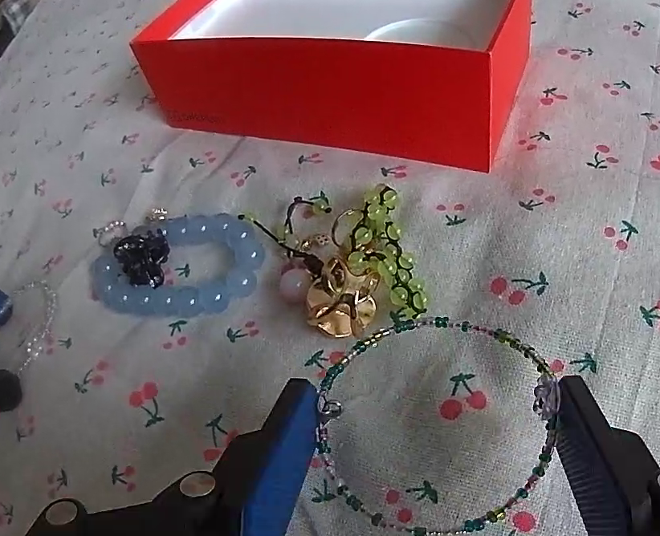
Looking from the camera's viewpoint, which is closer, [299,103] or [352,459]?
[352,459]

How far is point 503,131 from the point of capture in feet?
0.633

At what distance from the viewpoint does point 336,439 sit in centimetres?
13.6

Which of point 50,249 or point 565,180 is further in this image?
point 50,249

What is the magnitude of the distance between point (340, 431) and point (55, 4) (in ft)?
2.395

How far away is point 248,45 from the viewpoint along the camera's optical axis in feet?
0.599

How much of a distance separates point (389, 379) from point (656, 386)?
0.080 meters

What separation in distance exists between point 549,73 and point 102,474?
0.831 feet

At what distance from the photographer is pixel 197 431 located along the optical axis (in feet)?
0.486

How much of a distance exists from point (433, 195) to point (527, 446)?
98 mm

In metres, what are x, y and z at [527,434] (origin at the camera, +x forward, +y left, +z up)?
(0.122, -0.052, -0.046)

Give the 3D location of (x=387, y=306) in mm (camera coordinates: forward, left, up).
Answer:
(158, -18, -13)

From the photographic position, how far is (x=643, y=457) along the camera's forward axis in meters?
0.071

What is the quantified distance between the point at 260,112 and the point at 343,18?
0.199ft

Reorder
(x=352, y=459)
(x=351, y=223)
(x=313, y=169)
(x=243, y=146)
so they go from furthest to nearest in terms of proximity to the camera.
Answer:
(x=243, y=146)
(x=313, y=169)
(x=351, y=223)
(x=352, y=459)

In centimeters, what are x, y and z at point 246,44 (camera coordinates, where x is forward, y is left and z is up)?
(18.2, 3.7, 8.8)

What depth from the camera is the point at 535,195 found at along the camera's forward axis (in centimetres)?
16.7

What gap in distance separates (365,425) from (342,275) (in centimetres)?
4.8

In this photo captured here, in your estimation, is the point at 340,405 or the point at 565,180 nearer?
the point at 340,405

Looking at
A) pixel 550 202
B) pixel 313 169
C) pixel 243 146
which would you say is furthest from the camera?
pixel 243 146

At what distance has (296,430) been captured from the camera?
103 mm

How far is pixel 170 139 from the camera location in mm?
245

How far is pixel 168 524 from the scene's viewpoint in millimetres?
71
